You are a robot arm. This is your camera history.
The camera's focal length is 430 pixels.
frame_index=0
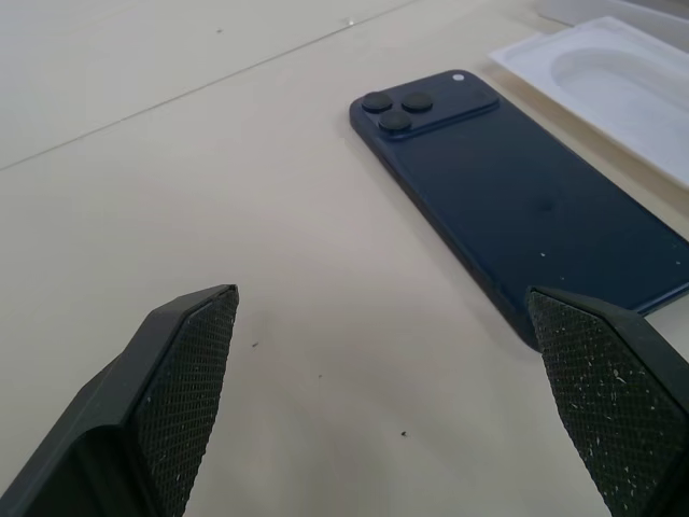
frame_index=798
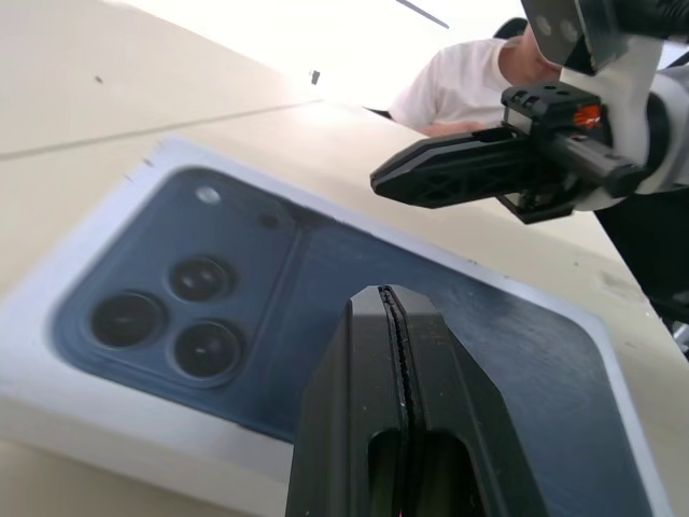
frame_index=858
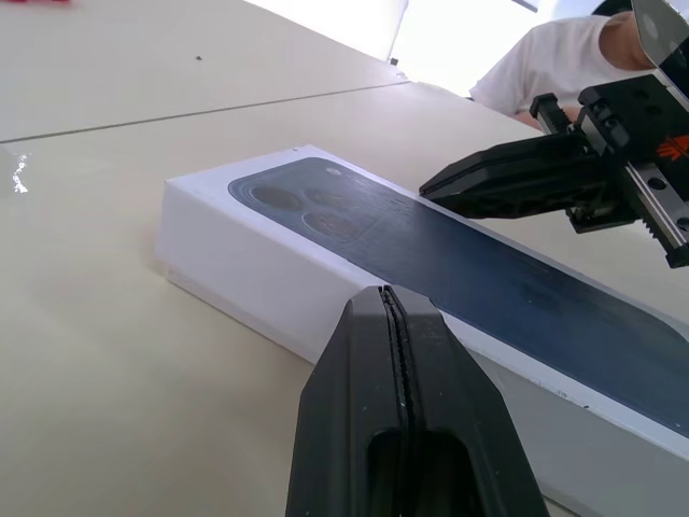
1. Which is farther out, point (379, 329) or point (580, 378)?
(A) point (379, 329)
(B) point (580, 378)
(B)
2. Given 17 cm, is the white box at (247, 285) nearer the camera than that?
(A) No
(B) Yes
(B)
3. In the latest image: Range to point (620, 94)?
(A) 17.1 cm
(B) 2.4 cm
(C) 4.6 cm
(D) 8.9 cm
(A)
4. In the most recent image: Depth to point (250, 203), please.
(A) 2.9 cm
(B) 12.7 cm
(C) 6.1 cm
(B)
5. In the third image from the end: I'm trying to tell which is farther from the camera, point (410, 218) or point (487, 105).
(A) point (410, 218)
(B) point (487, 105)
(B)
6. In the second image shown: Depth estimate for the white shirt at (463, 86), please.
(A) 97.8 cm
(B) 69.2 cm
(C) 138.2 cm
(A)
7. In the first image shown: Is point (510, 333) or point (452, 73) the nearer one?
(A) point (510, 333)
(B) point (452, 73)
(A)
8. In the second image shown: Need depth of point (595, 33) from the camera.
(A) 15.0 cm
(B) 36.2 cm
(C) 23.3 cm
(A)
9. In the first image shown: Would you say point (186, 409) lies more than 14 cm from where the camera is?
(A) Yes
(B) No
(B)
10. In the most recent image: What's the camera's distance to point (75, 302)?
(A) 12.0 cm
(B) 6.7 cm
(A)
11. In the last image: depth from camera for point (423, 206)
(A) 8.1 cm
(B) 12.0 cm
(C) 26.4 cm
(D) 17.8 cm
(D)
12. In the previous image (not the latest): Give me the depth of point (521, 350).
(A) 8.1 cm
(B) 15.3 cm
(B)
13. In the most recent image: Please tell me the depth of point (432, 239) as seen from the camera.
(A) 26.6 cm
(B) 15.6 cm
(B)
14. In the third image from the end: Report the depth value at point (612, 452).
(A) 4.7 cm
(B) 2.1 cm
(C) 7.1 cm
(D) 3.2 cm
(C)
